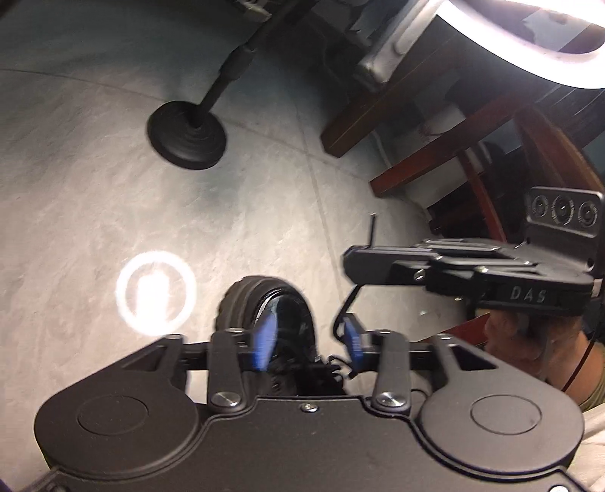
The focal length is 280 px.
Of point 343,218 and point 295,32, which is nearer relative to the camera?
point 343,218

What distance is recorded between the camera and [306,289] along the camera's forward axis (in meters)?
0.367

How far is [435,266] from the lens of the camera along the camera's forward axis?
0.129 metres

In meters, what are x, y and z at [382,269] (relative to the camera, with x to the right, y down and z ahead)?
(0.037, 0.010, 0.139)

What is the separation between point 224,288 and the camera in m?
0.285

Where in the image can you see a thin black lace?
(346,307)

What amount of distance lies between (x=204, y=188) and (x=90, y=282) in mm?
174

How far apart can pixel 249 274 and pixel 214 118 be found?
222 millimetres

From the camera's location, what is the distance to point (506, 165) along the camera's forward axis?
2.445ft

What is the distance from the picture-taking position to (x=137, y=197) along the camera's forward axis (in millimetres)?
250

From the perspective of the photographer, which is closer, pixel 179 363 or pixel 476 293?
pixel 179 363

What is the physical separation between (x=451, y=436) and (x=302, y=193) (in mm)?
422

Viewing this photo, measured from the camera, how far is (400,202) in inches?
28.26

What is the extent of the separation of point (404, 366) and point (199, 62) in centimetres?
53.5

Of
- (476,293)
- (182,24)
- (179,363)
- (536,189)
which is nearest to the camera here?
(179,363)

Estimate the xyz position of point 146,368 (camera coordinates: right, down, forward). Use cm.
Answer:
(-5.0, 3.6, 7.0)

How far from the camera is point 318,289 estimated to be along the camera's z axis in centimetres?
38.2

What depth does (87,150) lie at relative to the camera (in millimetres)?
219
